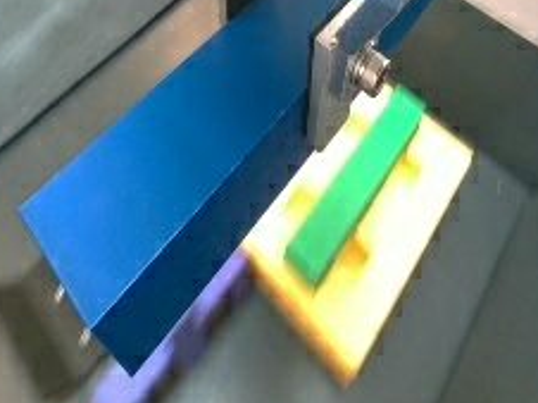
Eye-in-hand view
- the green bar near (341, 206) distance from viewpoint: 0.360 m.
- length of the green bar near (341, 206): 0.204 m.
